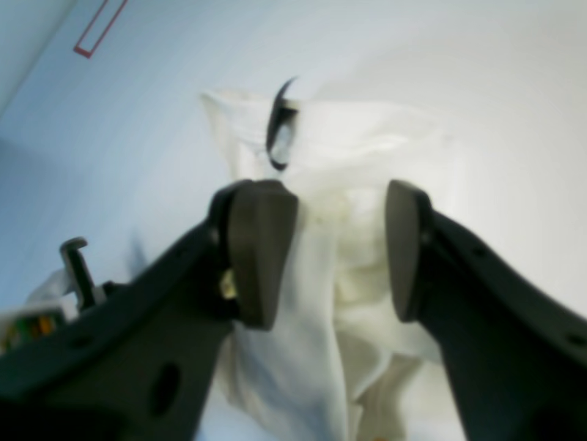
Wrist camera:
### please estimate depth for the spot at pixel x=520, y=25
Answer in mm. Just the number.
225

### In this picture, how far from the camera is the red rectangle at x=99, y=27 (mm)? Just the number.
628

### What's the depth to the spot at pixel x=81, y=70 (mm)? Just the number.
608

